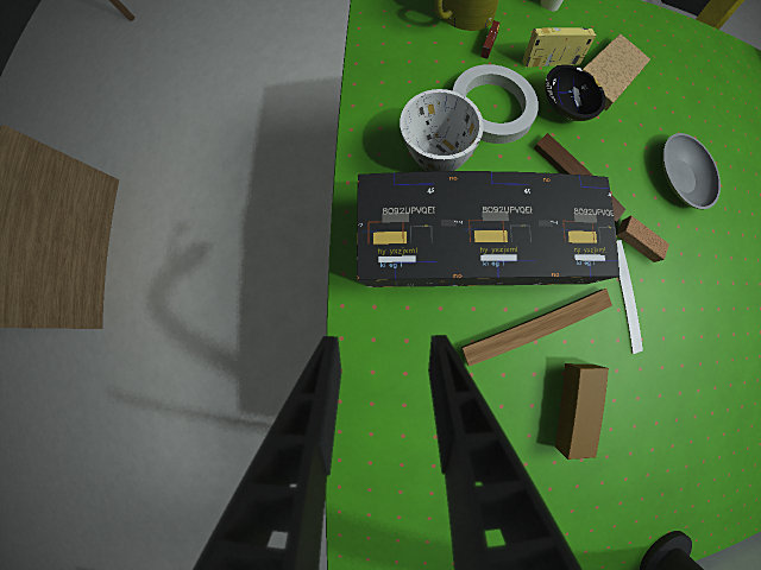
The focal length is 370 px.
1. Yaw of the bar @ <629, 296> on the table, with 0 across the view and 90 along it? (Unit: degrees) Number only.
79
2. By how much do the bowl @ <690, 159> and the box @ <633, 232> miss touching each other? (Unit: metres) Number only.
0.07
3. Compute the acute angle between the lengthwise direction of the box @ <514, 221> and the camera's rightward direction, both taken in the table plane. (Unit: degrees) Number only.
0
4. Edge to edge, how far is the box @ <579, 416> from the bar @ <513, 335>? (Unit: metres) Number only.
0.04
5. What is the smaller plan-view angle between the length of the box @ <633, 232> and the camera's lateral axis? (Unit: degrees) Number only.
31
